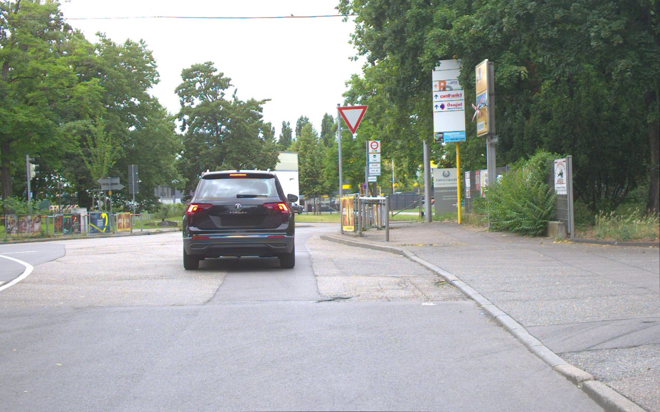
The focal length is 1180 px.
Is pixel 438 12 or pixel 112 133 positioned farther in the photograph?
pixel 112 133

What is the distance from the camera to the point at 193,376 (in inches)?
362

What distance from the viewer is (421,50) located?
38.1 m

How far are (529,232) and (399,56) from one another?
18.2 m

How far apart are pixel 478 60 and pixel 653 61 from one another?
10087mm

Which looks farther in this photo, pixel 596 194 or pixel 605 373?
pixel 596 194

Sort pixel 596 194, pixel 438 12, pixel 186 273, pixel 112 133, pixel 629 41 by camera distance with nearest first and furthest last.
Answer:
1. pixel 186 273
2. pixel 629 41
3. pixel 596 194
4. pixel 438 12
5. pixel 112 133

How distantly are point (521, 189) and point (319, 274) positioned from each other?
346 inches

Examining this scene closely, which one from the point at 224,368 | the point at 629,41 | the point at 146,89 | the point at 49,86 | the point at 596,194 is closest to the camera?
the point at 224,368

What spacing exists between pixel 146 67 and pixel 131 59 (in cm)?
218

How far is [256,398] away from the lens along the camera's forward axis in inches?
321

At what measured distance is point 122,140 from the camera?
232ft

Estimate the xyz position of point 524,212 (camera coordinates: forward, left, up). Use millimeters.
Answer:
(24726, -4132, -219)

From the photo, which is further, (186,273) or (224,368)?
(186,273)

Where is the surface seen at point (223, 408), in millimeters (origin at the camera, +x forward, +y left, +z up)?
(7892, 700, -1378)

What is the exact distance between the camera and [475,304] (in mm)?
13415

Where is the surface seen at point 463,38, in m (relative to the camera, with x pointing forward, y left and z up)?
(32.14, -3.70, 4.44)

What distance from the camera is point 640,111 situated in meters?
26.4

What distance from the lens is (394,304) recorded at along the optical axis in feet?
44.6

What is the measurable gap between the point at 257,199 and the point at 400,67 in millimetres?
27236

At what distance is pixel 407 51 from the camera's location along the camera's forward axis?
133 feet

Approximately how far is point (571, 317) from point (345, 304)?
3.00 m

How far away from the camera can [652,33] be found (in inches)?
877
